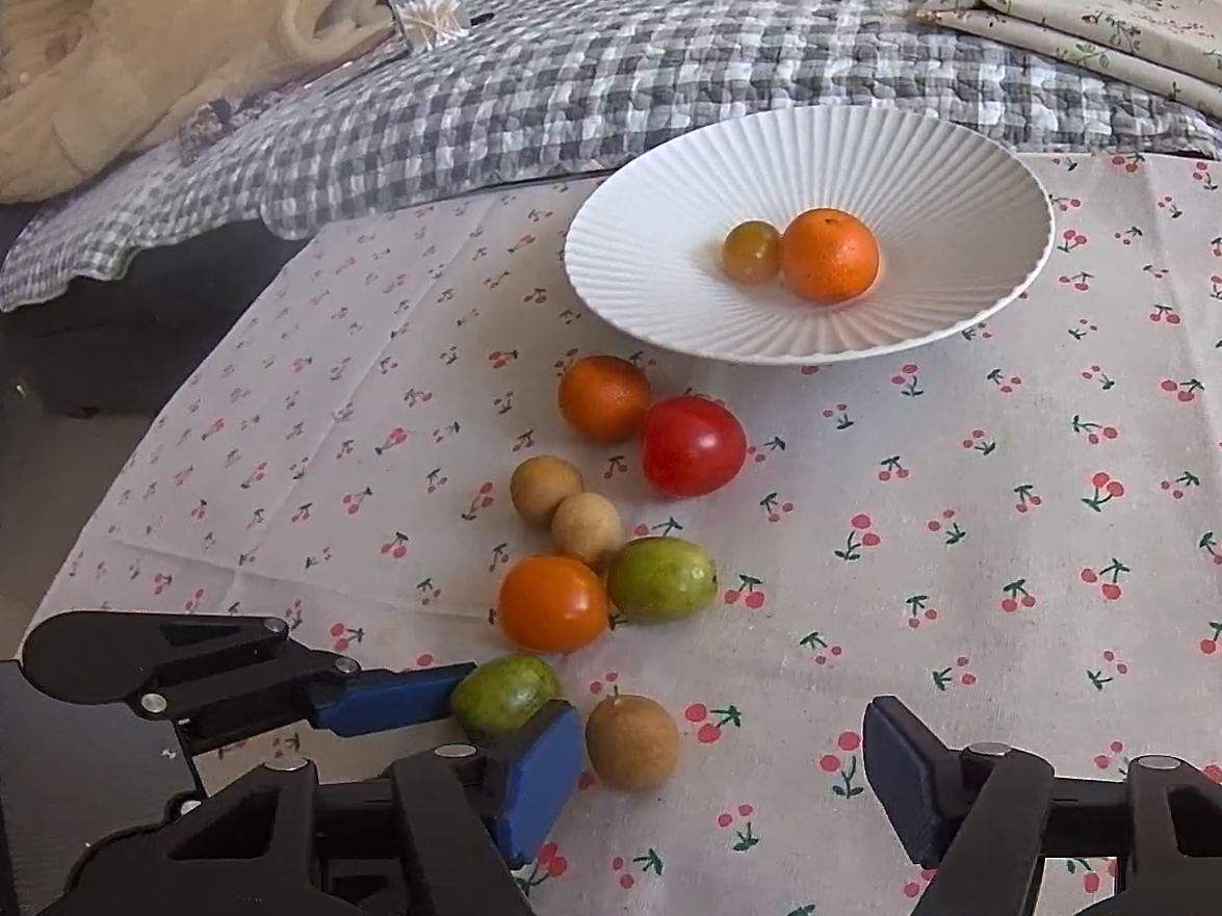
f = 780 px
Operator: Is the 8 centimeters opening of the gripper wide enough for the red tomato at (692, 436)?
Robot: Yes
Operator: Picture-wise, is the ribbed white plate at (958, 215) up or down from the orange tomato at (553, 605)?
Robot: Up
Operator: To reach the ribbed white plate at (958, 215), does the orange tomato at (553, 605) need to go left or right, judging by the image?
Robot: Right
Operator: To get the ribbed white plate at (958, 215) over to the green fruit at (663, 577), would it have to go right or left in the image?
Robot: Left
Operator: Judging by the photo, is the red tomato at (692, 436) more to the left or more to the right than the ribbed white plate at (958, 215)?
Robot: Left
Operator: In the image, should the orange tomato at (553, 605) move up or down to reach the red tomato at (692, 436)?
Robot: Up
